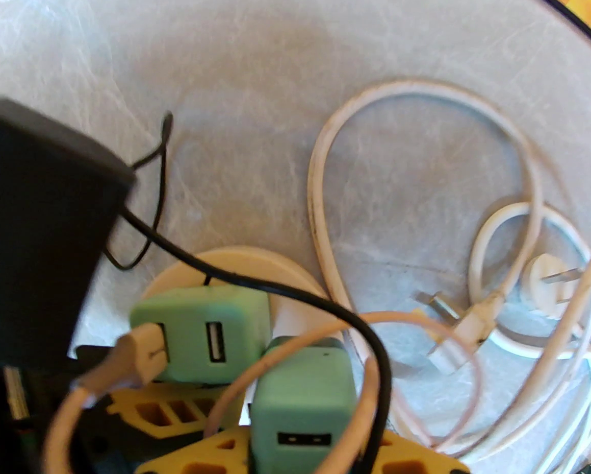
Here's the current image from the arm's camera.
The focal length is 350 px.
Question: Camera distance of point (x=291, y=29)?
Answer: 16.3 centimetres.

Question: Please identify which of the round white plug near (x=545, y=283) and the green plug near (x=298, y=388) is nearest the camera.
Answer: The green plug.

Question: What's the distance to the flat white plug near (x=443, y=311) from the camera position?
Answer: 16.3 centimetres.

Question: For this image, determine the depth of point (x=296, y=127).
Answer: 16.5 centimetres.

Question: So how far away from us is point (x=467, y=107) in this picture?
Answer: 16.2 centimetres.

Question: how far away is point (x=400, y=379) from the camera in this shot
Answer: 16.7 centimetres.

